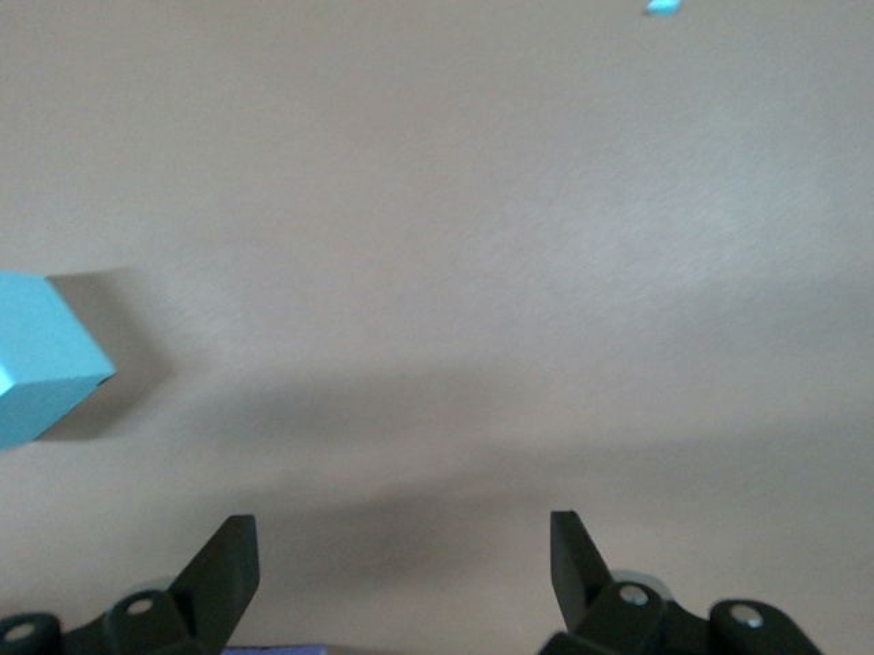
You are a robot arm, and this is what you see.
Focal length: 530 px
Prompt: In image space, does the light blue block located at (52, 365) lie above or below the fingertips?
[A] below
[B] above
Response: [B]

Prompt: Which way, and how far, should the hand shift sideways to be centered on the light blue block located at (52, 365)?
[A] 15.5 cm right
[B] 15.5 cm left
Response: [B]

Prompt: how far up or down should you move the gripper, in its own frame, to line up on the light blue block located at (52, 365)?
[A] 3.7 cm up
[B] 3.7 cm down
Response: [A]

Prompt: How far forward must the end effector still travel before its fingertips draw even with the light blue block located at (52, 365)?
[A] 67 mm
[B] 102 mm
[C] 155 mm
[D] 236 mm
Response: [A]

